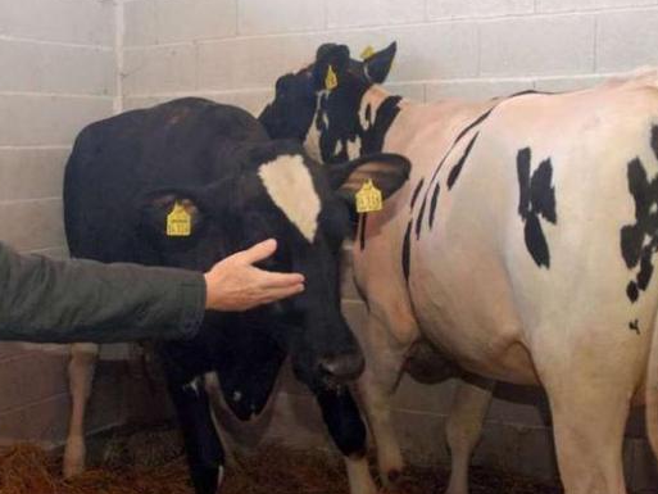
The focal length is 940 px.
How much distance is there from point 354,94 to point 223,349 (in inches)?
52.7

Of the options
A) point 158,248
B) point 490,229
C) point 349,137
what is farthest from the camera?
point 349,137

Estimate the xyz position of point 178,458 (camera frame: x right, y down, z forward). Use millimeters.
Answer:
(-736, 1042, 4562)

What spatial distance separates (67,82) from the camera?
461 cm

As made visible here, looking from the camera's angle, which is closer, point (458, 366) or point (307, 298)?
point (307, 298)

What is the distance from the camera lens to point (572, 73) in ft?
12.8

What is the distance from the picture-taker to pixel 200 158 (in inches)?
139

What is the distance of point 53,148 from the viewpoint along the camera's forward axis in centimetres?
455

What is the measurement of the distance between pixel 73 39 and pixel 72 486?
2193 millimetres

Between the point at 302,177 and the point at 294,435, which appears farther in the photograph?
the point at 294,435

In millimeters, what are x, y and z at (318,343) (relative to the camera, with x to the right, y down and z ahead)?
(-31, 284, 2778)

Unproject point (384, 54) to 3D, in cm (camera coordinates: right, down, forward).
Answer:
(23, -82, 408)

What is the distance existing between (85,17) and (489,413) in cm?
277

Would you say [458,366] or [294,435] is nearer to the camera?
[458,366]

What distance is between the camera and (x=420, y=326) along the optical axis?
3.43 meters

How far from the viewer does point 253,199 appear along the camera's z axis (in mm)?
2939

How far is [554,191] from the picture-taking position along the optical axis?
2.48 metres

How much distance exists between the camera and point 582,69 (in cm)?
390

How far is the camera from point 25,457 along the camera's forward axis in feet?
13.9

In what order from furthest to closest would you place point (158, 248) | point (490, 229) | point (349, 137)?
point (349, 137), point (158, 248), point (490, 229)

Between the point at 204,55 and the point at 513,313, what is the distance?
2.57 metres

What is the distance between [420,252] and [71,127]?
2291 millimetres

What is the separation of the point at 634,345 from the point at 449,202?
734 millimetres
